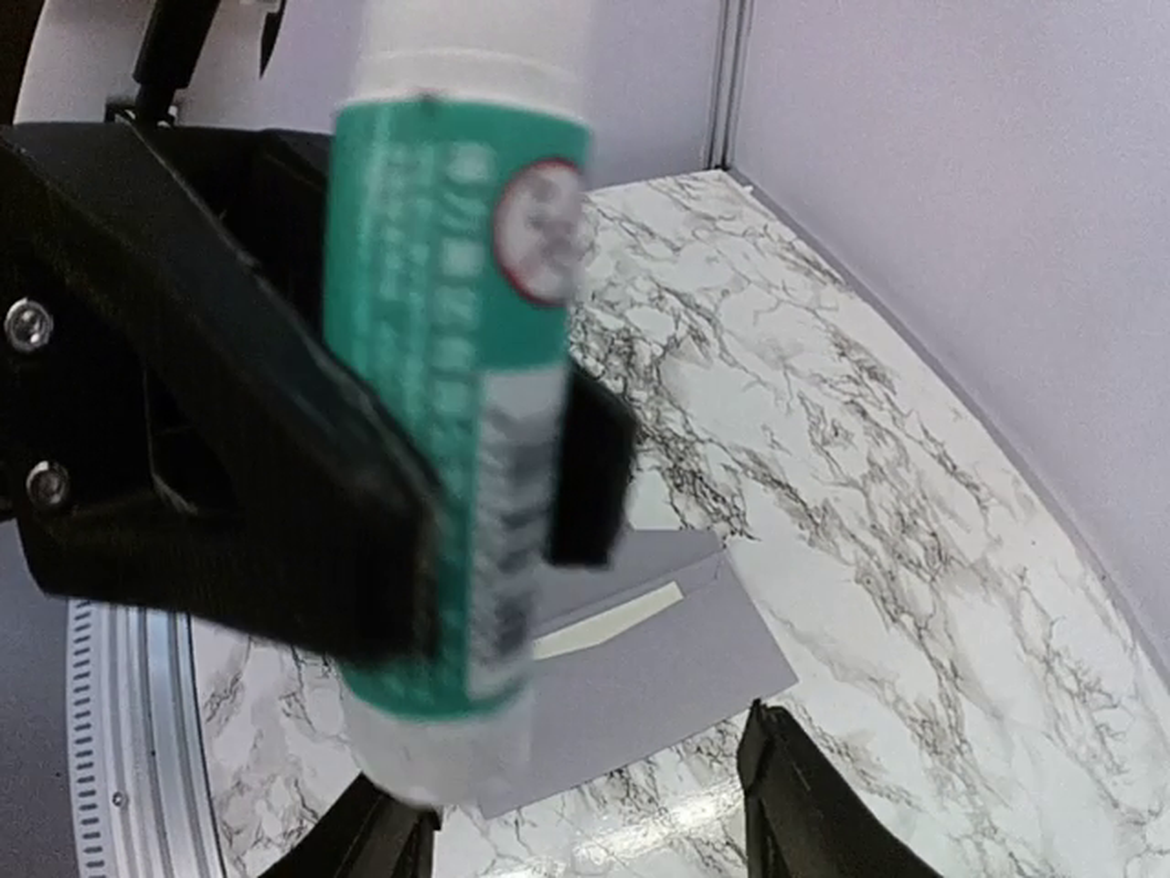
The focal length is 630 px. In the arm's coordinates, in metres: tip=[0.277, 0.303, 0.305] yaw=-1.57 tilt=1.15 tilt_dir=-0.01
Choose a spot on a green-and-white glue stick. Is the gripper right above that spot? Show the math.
Green-and-white glue stick: pixel (461, 145)
Going straight down, the gripper lands at: (568, 844)
Error right in the picture ≈ -0.008 m
Error up in the picture ≈ 0.016 m
Picture right, in the arm's axes = (cos(yaw), sin(yaw)) = (cos(-1.57), sin(-1.57)) = (0.001, -1.000)
Picture up, in the arm's axes = (-sin(yaw), cos(yaw)) = (1.000, 0.001)
Move = error right × picture right + error up × picture up = -0.008 × (0.001, -1.000) + 0.016 × (1.000, 0.001) = (0.016, 0.008) m
Target = tip + move = (0.277, 0.303) + (0.016, 0.008) = (0.293, 0.311) m
Length of the move = √(0.016² + 0.008²) = 0.018 m
Lined up (within 0.02 m)? 0.018 < 0.02, so yes
